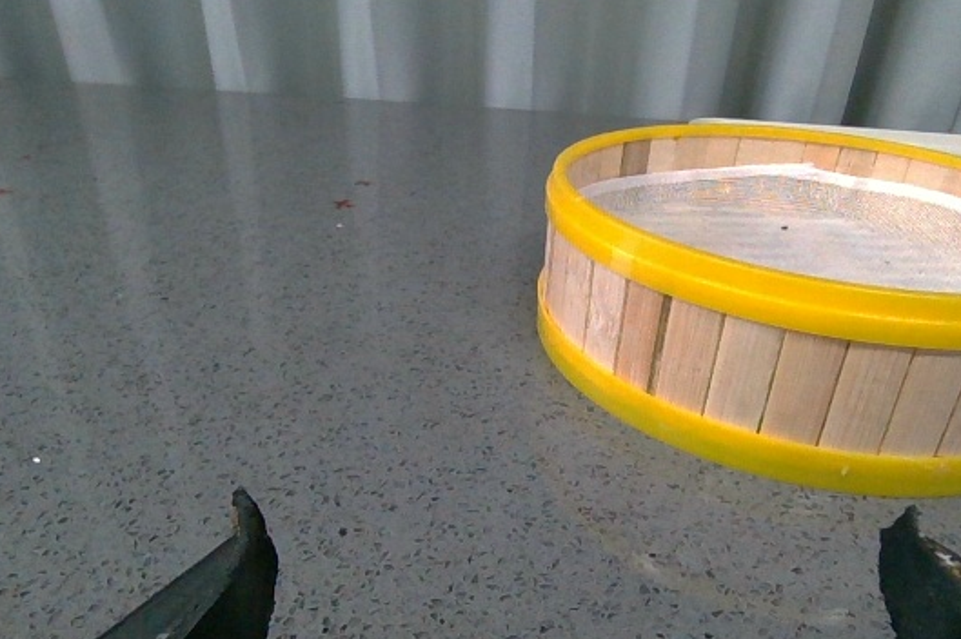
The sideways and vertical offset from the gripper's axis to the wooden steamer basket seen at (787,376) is 76 mm right and 34 mm down.
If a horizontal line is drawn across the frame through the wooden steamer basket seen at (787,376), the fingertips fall below it.
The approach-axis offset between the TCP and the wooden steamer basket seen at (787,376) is 114 mm.
